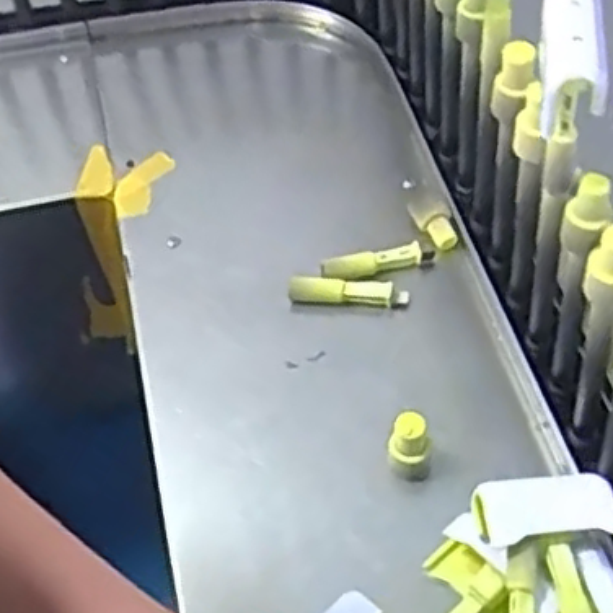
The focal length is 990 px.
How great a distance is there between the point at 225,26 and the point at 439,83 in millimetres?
271

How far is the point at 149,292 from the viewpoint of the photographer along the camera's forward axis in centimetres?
69.4

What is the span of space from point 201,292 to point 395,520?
0.21 m

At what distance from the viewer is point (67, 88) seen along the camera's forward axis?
88.9 centimetres

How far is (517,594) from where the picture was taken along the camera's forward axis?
19.91 inches

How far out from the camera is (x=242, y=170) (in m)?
0.82

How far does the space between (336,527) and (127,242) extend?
269mm

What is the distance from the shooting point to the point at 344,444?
613 mm

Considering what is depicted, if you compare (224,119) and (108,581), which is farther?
(224,119)

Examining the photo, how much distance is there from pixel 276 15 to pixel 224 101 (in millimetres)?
90

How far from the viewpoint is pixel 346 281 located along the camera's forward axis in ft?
2.20

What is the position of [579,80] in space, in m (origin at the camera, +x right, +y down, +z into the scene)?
(0.122, -0.101, 0.430)

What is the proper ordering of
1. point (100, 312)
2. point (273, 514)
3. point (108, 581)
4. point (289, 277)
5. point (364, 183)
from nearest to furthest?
point (108, 581) < point (273, 514) < point (289, 277) < point (364, 183) < point (100, 312)

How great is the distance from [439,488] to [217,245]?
0.836 ft

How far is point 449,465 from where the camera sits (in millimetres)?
578

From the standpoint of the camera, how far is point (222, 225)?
751 mm

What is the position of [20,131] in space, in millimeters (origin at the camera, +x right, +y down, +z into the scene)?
(-250, -155, 910)

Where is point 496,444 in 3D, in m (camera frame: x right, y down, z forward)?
(0.113, 0.082, 0.581)

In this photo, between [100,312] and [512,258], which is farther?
[100,312]

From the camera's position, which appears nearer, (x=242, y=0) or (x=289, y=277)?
(x=289, y=277)

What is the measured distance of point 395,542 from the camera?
57.6cm

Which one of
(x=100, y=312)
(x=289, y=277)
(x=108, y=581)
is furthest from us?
(x=100, y=312)

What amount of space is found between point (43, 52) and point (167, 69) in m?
0.10
